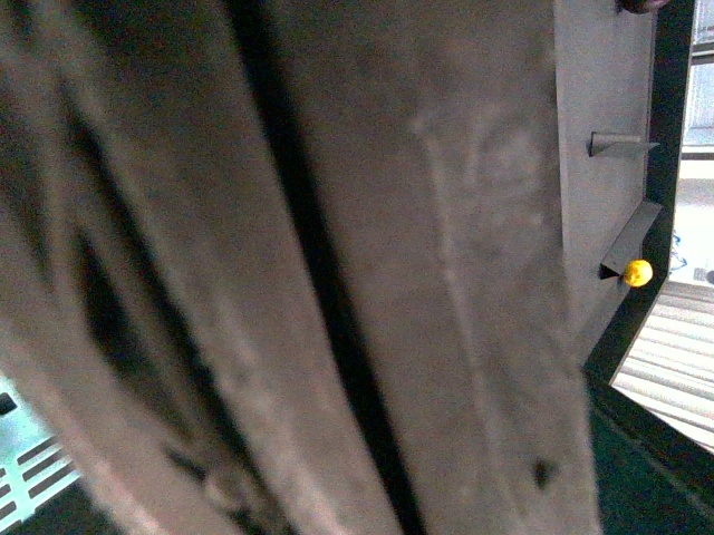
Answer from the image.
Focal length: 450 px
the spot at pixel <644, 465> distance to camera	6.8 cm.
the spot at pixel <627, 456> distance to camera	7.1 cm.
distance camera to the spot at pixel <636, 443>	7.0 cm.
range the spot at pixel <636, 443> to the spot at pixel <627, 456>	0.3 cm.
